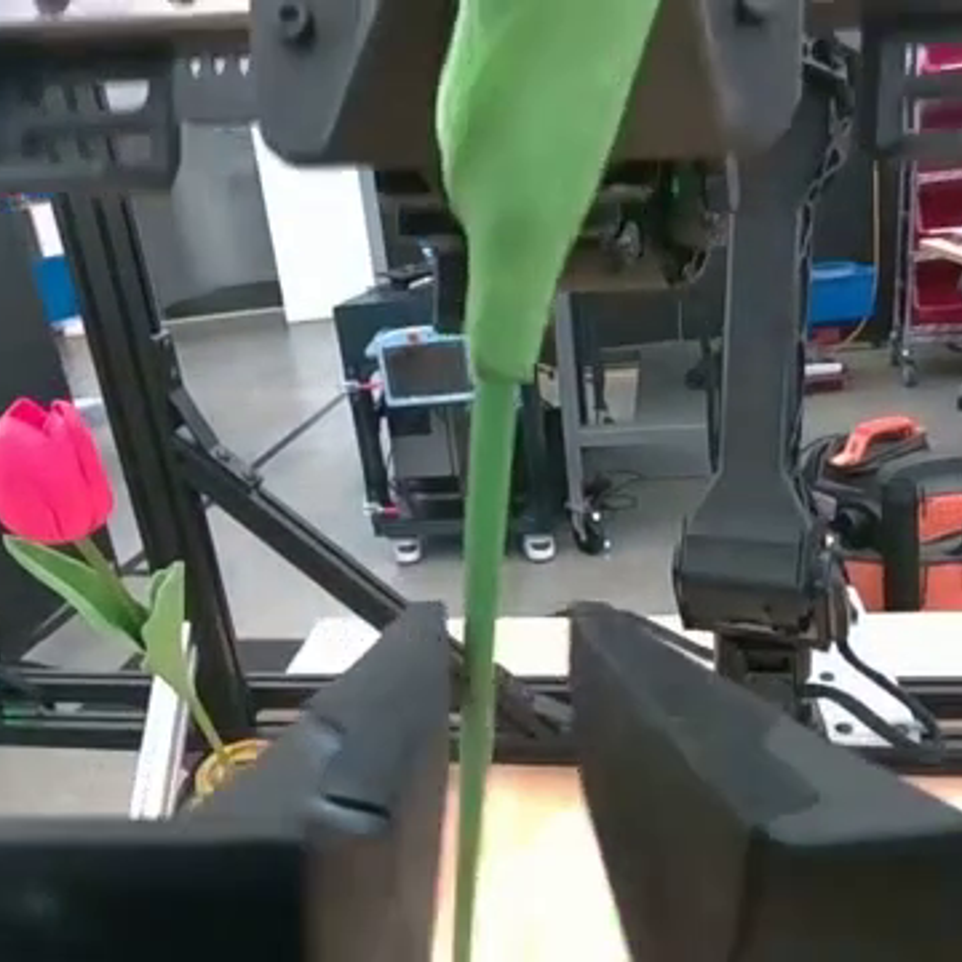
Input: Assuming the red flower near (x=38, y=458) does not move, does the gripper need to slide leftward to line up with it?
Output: yes
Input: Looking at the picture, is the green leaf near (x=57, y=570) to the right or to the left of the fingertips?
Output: left
